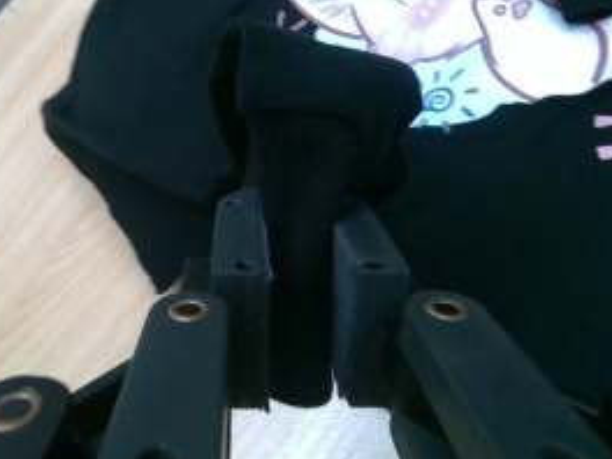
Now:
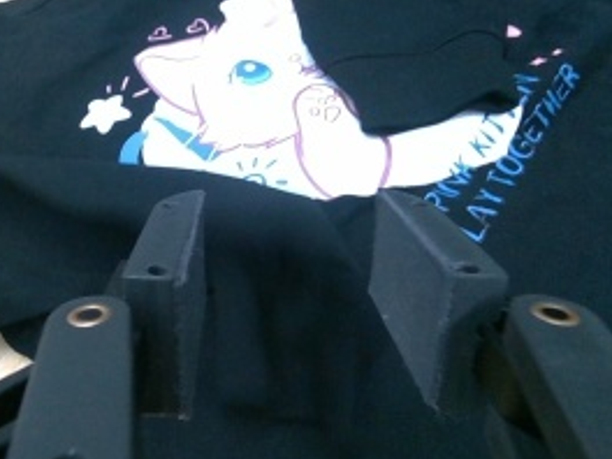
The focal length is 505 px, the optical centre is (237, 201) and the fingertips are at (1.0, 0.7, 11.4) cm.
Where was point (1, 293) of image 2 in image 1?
[199, 234]
